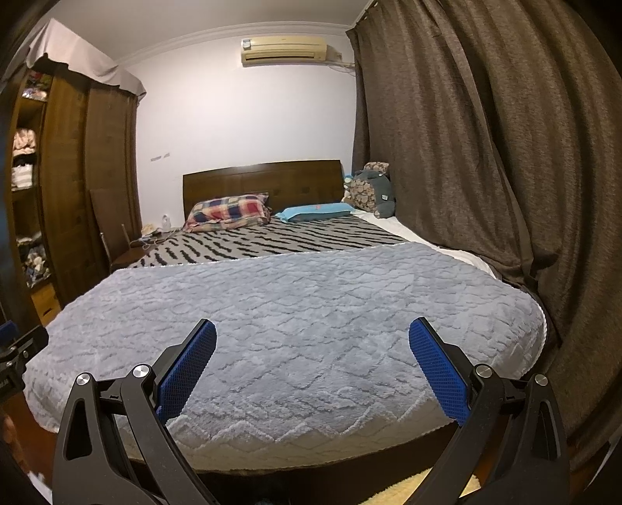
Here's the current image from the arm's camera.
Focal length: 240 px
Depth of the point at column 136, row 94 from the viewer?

Roughly 1.48 m.

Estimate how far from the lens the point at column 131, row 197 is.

Roughly 1.77 m.

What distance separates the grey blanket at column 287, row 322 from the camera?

Roughly 0.48 m.

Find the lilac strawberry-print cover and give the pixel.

Not in this picture.

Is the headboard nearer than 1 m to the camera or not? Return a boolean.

False

